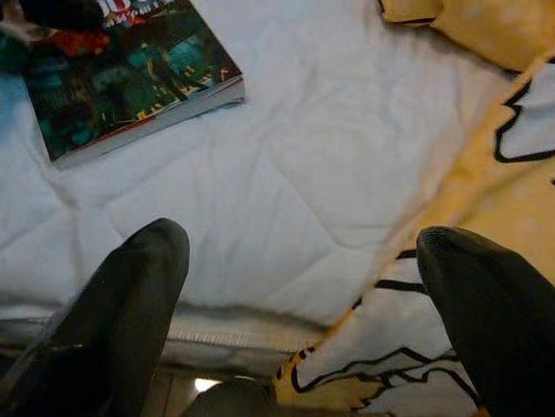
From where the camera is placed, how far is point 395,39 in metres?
0.293

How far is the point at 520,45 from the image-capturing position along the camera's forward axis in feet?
0.888

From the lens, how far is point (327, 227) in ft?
0.767

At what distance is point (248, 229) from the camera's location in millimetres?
233

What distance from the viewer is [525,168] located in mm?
221

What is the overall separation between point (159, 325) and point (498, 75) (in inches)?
12.22

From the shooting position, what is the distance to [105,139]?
0.238m

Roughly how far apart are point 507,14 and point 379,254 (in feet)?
0.677

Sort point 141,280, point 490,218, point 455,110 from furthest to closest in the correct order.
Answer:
1. point 455,110
2. point 490,218
3. point 141,280

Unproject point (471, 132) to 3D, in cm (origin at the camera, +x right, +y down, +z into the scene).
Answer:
(13.8, -5.4, 25.2)

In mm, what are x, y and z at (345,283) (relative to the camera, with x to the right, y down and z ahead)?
(45, 49, 234)

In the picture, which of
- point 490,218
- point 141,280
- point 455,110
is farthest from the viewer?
point 455,110

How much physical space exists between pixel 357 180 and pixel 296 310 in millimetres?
99

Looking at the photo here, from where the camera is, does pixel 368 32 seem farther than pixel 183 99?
Yes

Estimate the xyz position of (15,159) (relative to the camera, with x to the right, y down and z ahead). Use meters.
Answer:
(-0.175, -0.033, 0.236)

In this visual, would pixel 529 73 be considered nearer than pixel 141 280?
No

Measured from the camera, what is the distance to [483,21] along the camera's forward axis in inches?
10.76

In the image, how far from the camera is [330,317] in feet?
0.804

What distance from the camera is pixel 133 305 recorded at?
66 millimetres

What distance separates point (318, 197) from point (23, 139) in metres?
0.203

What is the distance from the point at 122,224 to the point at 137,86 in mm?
98

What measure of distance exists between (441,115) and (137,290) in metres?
0.256

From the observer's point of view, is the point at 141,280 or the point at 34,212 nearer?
the point at 141,280
